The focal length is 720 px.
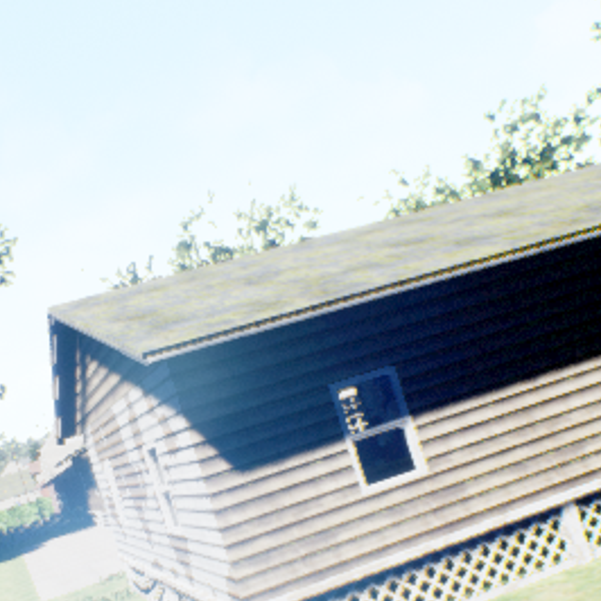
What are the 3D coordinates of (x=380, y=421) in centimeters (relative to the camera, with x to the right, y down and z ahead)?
(225, 358, 2167)

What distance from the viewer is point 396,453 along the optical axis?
2160cm

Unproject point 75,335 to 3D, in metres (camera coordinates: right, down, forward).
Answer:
(-4.77, 0.71, 15.03)

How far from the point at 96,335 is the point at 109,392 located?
3641mm

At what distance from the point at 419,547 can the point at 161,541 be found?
491cm

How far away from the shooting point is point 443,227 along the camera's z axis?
14.0 meters

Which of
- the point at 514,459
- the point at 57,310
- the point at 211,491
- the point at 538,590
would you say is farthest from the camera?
the point at 57,310

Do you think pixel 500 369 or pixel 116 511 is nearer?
pixel 500 369

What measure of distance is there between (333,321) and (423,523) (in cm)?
305

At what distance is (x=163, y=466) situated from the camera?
10.9 meters

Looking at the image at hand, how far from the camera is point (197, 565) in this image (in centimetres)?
1054

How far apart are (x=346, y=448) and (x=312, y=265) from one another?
350 cm

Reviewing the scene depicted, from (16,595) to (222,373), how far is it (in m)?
18.1

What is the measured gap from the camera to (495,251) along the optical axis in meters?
10.2

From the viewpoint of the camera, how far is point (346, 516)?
980 centimetres

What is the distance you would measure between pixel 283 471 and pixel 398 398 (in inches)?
78.5

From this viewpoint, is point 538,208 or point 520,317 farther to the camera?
point 538,208

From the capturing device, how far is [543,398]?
11462 mm

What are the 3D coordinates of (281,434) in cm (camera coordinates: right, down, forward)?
(-26, 181, 973)

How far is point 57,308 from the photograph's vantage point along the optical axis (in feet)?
44.8

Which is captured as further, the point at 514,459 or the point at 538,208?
the point at 538,208

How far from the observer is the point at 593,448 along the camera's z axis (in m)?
11.6

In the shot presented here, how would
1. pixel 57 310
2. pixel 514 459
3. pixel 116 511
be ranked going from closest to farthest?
pixel 514 459
pixel 57 310
pixel 116 511
